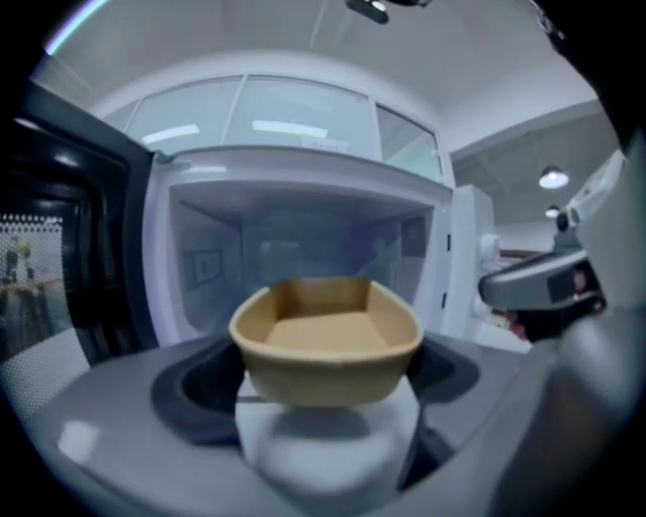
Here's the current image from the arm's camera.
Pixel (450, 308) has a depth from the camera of 6.7 inches.
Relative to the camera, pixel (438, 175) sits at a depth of 50.8 inches.
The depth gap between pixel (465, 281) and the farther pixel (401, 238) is 2.4 inches.
